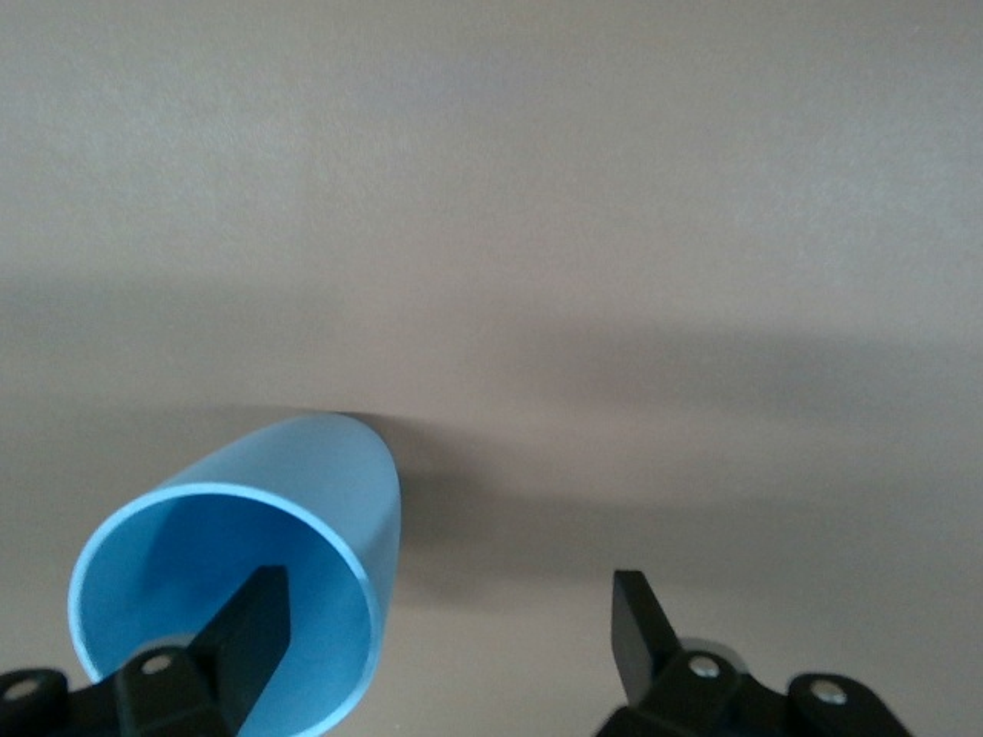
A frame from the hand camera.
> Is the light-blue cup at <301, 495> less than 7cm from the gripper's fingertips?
Yes
